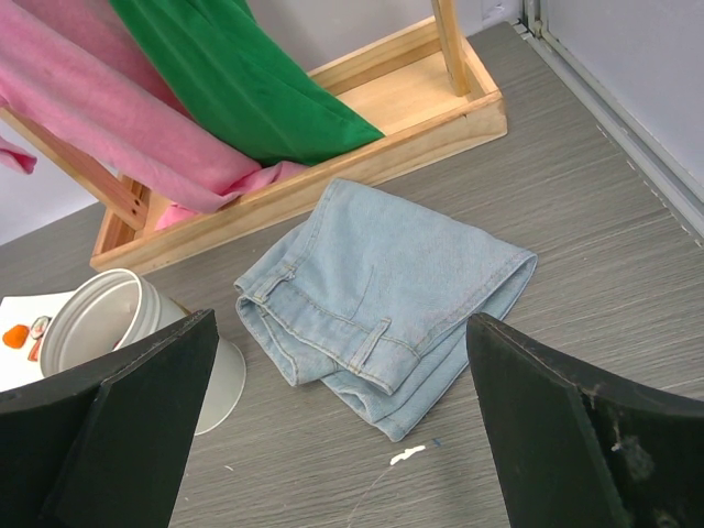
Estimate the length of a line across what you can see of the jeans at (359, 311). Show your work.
Real size ≈ 21.2 cm
Edges: (306, 382), (435, 212)
Apparent size = sqrt((435 - 306)^2 + (382 - 212)^2) = 213 px
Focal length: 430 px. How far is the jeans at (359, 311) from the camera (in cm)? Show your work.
Depth = focal length * real size / apparent size = 430 * 21.2 / 213 = 42.8 cm
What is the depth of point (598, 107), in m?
0.474
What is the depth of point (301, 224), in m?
0.518
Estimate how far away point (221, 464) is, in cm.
40.6
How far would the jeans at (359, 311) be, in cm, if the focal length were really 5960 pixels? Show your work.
Depth = focal length * real size / apparent size = 5960 * 21.2 / 213 = 593.2 cm
